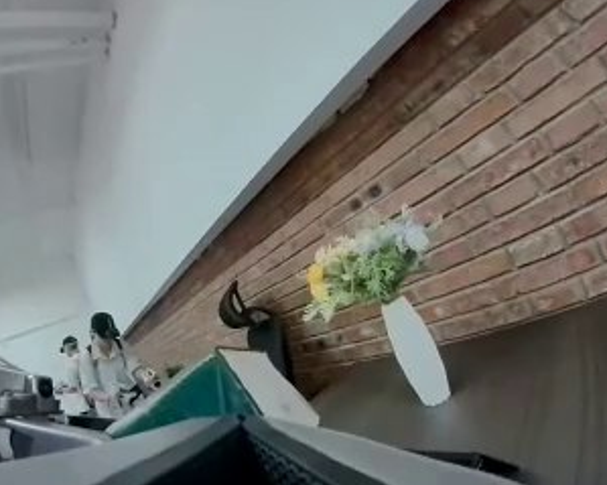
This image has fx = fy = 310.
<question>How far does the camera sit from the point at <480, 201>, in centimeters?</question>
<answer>65.4</answer>
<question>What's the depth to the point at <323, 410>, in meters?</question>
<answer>0.710</answer>
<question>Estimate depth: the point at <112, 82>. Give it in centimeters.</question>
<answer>145.6</answer>
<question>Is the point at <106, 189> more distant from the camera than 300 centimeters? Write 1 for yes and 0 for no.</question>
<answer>0</answer>
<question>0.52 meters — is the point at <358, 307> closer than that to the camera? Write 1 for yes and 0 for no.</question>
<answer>0</answer>
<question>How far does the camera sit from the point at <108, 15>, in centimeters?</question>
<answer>125.1</answer>
